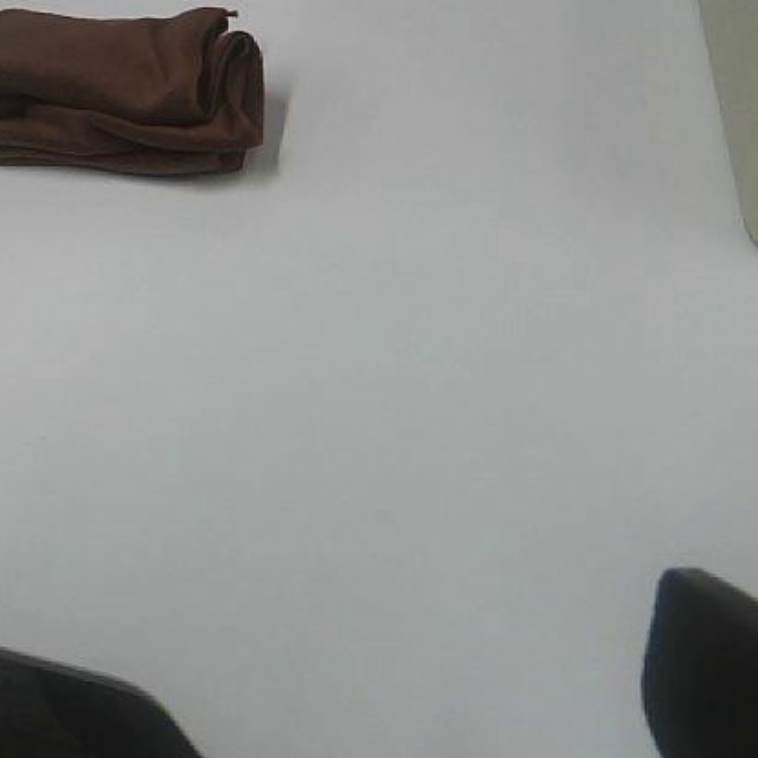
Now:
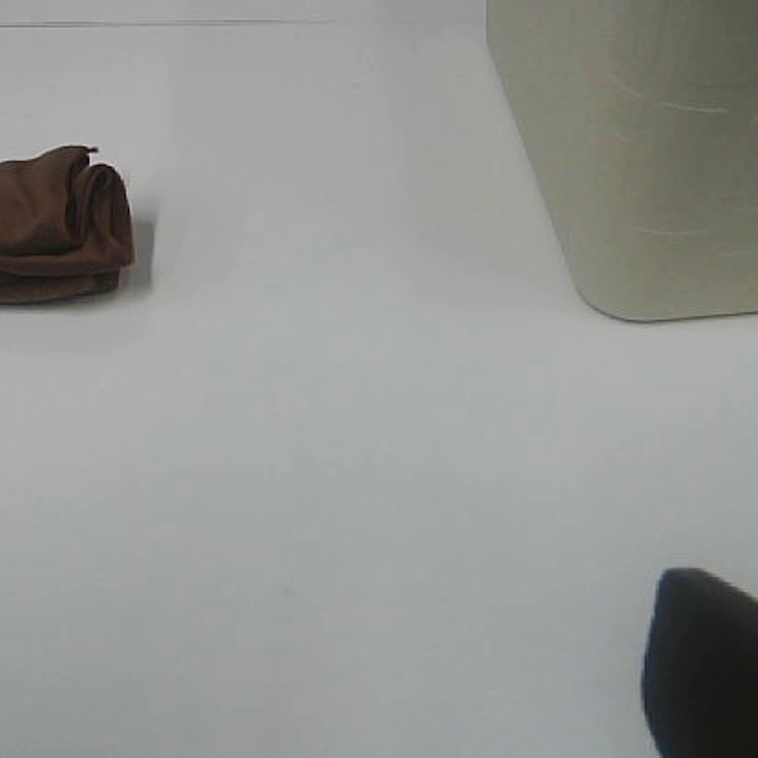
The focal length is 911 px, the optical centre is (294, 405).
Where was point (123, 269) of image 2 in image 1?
[250, 150]
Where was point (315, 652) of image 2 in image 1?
[402, 581]
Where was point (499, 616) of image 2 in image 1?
[602, 574]
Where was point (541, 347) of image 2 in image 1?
[694, 288]
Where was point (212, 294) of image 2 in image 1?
[341, 187]
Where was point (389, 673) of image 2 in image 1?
[477, 614]
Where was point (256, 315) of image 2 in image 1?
[385, 215]
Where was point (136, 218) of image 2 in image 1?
[269, 94]
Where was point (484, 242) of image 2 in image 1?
[648, 160]
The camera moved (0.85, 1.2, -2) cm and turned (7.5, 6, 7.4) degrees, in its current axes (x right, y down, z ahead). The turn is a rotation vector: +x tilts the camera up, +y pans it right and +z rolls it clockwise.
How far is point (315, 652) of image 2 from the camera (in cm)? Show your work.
In image 1: (402, 581)
Lens distortion: small
Corrected for the turn = (402, 581) rotated by (-7.5, -6, -7.4) degrees = (338, 697)
Parallax in y = 697 − 652 = 45 px
Pixels from centre = 697 − 405 = 292 px
Depth = (focal length × move down − pixels from centre × move ahead) / parallax = (911 × 1.2 − 292 × (-2)) / 45 = (1093.2 − (-584)) / 45 = 1677.2 / 45 = 37.3 cm
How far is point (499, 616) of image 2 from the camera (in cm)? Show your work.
In image 1: (602, 574)
Lens distortion: small
Corrected for the turn = (602, 574) rotated by (-7.5, -6, -7.4) degrees = (533, 658)
Parallax in y = 658 − 616 = 42 px
Pixels from centre = 658 − 405 = 253 px
Depth = (focal length × move down − pixels from centre × move ahead) / parallax = (911 × 1.2 − 253 × (-2)) / 42 = (1093.2 − (-506)) / 42 = 1599.2 / 42 = 38.1 cm
